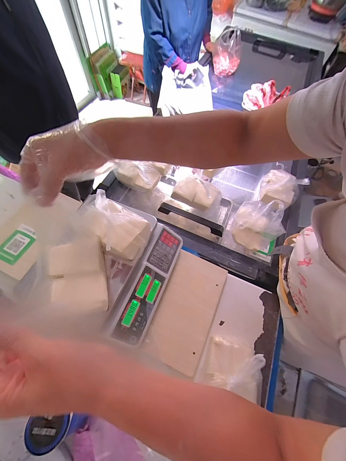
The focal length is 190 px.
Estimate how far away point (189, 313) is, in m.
0.526
